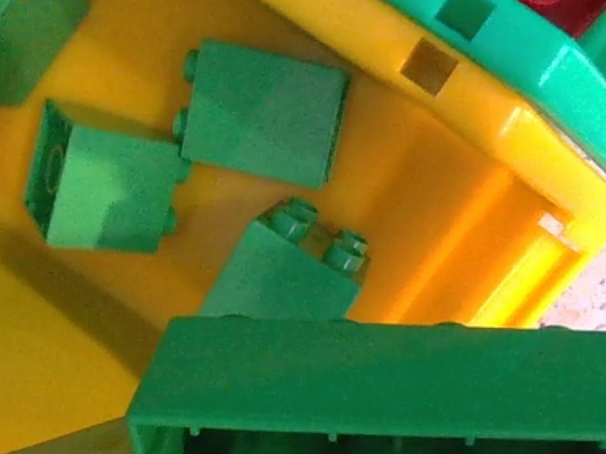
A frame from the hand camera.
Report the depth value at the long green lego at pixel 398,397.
That's 7.2 cm.
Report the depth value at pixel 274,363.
That's 7.9 cm.
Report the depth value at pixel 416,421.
That's 6.8 cm.
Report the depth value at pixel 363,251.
That's 16.8 cm.
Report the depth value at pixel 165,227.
That's 17.9 cm.
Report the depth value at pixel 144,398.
That's 7.6 cm.
